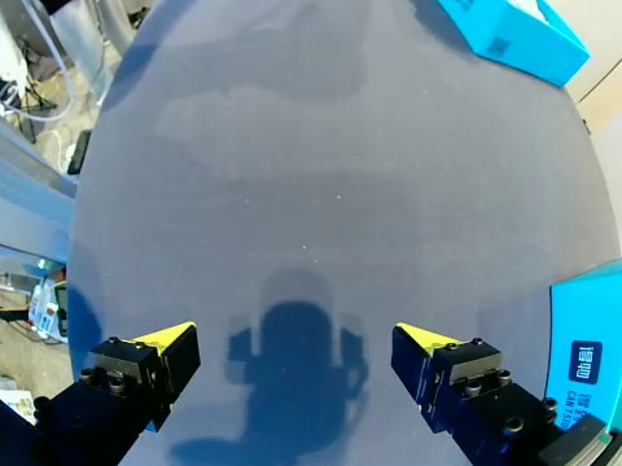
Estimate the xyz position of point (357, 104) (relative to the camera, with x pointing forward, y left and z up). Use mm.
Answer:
(309, -59, 159)

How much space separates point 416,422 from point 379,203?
0.806 feet

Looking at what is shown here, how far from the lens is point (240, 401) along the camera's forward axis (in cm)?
22.9

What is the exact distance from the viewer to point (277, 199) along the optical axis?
10.89 inches

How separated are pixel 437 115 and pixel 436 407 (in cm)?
34.7

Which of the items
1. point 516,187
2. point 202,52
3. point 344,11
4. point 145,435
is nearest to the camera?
point 145,435

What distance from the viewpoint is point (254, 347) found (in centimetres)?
24.3

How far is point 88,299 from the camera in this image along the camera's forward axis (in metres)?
0.241

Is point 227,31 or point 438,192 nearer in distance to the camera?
point 438,192

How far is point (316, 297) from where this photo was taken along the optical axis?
0.256 m

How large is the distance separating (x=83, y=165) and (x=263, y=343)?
1.139 ft

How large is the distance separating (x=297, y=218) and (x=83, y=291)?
0.917 ft

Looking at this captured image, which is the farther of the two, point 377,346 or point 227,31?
point 227,31

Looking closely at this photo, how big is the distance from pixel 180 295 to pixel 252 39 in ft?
1.229

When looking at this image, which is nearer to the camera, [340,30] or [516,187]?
[516,187]

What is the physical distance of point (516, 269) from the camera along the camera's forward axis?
0.880 ft

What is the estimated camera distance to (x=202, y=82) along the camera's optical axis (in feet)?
1.024

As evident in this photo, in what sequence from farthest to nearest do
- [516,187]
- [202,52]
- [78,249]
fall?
[202,52]
[516,187]
[78,249]

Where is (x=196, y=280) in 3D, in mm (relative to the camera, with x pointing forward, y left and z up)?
(255, 115, -48)

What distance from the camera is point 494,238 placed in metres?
0.276

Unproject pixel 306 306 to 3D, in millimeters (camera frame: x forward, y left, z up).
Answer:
(254, 4, -70)

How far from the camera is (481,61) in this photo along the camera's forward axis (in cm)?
35.1
